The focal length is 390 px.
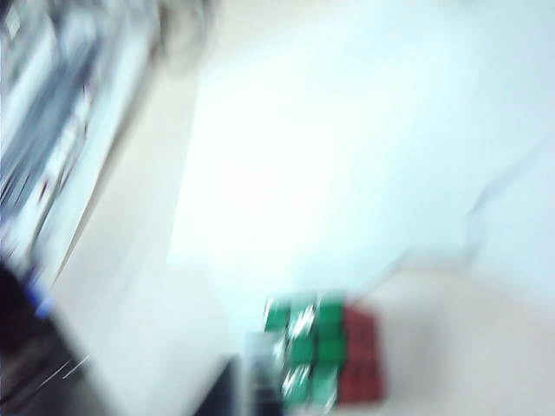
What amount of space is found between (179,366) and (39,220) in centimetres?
35.1

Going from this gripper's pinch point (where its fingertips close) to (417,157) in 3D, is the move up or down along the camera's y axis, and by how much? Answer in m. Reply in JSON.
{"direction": "up", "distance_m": 0.074}

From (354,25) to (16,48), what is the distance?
0.518 meters

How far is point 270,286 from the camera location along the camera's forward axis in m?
0.341

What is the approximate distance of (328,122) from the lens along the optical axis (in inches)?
13.86

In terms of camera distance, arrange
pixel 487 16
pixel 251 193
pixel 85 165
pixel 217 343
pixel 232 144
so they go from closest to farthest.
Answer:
1. pixel 487 16
2. pixel 217 343
3. pixel 251 193
4. pixel 232 144
5. pixel 85 165

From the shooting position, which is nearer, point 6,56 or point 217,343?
point 217,343

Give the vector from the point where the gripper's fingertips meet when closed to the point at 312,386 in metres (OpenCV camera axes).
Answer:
(0.026, 0.068, 0.135)

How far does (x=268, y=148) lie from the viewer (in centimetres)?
38.9

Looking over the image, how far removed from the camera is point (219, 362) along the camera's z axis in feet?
1.140

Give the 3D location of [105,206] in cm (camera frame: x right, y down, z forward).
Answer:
(-23.9, 0.0, 53.5)

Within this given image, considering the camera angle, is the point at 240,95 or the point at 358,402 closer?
the point at 358,402

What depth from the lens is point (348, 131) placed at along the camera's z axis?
33.7cm

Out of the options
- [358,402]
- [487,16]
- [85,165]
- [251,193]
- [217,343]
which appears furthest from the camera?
[85,165]

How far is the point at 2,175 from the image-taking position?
1.959ft

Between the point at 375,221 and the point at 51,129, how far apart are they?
52.4 centimetres

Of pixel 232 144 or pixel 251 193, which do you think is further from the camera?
pixel 232 144

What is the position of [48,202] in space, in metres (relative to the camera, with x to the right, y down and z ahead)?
(-0.337, -0.006, 0.573)

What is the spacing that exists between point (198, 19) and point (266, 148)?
25.7cm

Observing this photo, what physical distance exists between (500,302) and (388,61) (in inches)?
8.06

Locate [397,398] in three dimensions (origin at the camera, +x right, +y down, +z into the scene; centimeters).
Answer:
(7.5, 12.5, 25.9)

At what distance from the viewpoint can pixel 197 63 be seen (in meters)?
0.504

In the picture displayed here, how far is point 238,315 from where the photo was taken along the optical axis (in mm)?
351

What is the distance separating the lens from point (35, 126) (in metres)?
0.590

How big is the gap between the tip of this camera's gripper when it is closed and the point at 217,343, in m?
0.278

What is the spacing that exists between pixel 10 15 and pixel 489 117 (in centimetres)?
66.4

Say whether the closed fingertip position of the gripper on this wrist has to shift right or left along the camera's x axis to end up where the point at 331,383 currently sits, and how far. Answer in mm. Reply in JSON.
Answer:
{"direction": "right", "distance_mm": 37}
